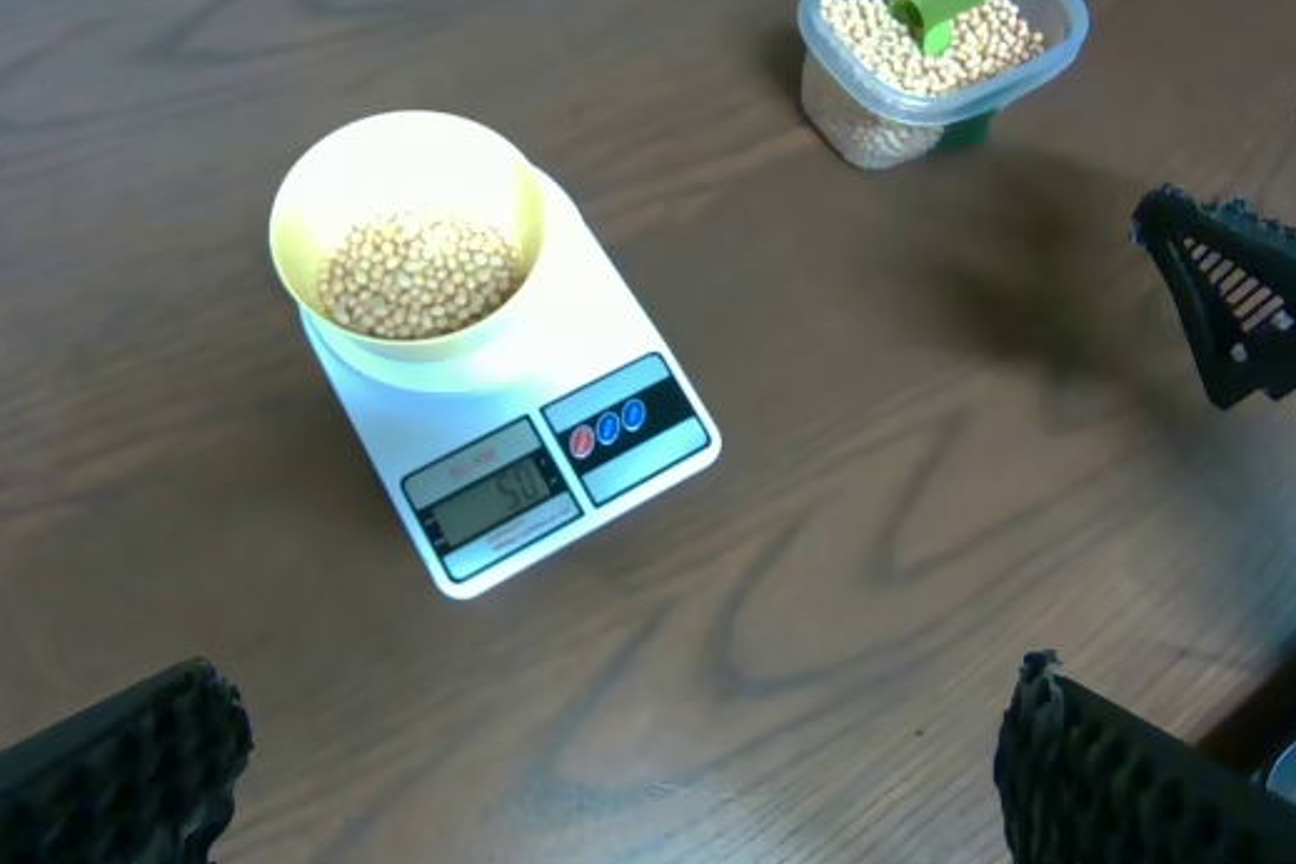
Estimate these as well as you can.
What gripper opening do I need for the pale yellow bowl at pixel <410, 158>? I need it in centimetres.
About 11.7 centimetres
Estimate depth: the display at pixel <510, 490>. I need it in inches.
About 14.7 inches
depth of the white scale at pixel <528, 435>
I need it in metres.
About 0.381 metres
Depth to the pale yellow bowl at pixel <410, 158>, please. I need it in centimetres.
About 37.8 centimetres
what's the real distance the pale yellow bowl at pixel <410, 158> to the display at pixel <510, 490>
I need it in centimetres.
About 16.2 centimetres
